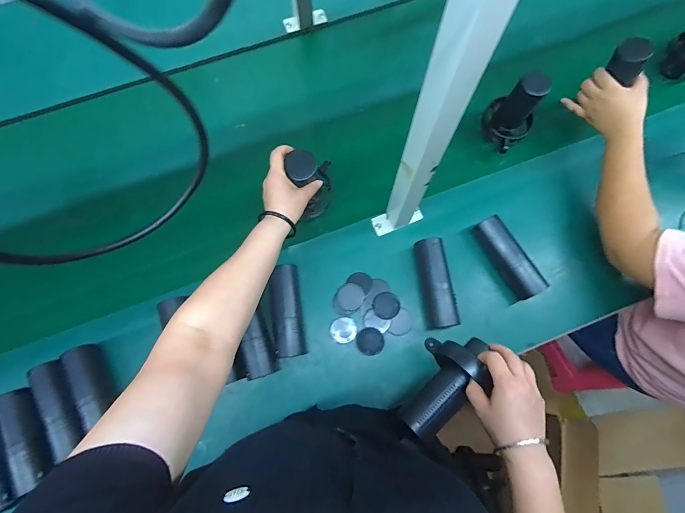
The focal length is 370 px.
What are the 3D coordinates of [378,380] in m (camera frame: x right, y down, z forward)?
(0.064, 0.219, 0.647)

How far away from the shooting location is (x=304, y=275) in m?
0.72

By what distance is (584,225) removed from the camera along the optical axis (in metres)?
0.77

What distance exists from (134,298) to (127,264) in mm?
74

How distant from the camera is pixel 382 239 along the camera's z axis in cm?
72.9

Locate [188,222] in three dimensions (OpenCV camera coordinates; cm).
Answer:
(-34.4, -7.5, 81.6)

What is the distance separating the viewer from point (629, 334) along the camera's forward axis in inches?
30.93

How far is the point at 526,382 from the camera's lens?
0.44m

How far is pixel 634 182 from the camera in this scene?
62.5 cm

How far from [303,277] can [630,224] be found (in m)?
0.58

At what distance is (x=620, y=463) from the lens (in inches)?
45.95

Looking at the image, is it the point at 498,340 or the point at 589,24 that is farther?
the point at 589,24

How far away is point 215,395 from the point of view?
0.38 metres

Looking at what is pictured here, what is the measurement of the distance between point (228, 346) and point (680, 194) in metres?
0.93

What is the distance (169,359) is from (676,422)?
1.44 metres

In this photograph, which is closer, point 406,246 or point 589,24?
point 406,246

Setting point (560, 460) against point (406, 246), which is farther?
point (560, 460)

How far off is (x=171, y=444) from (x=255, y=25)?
0.89 m

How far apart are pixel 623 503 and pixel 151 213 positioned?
5.064 feet

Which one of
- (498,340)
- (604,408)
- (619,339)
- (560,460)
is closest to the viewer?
(498,340)

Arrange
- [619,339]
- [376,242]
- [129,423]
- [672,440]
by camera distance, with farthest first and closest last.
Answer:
[672,440], [619,339], [376,242], [129,423]

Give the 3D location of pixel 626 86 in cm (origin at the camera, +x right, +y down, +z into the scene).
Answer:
(49.9, -29.9, 64.2)

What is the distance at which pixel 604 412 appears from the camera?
1285 millimetres
